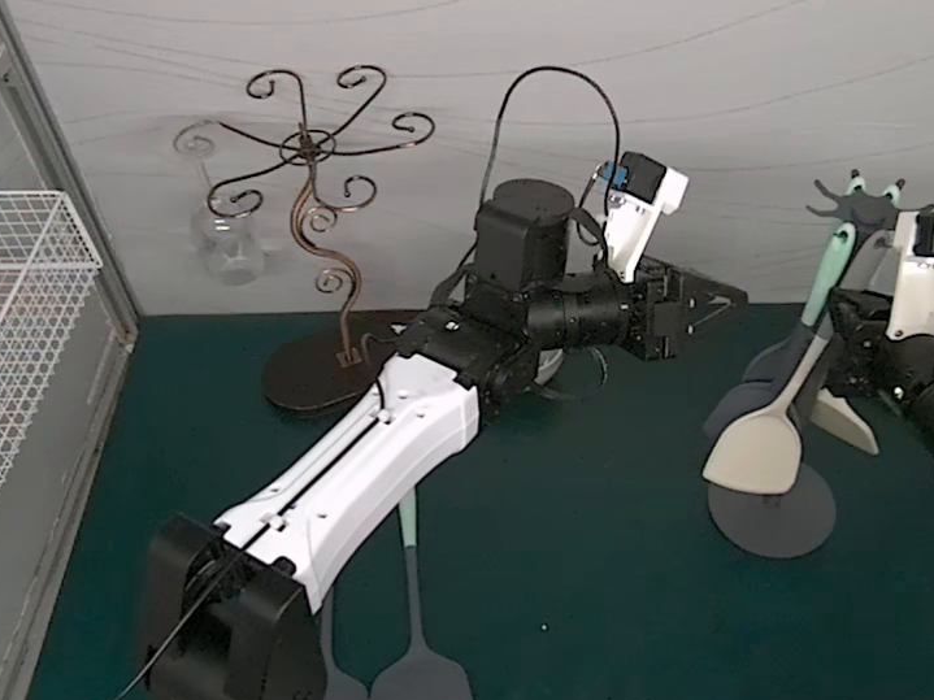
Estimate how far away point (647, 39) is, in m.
0.988
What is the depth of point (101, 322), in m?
1.235
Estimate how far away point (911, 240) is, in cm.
66.9
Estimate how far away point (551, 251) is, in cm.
65.5
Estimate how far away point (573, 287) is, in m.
0.702
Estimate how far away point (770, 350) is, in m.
0.953
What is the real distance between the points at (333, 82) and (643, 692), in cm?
70.1
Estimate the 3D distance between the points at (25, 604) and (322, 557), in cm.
67.1
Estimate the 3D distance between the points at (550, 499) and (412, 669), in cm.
24.1
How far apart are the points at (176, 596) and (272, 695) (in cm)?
7.4
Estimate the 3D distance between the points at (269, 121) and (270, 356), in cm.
29.0
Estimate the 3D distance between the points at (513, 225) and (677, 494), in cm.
51.4
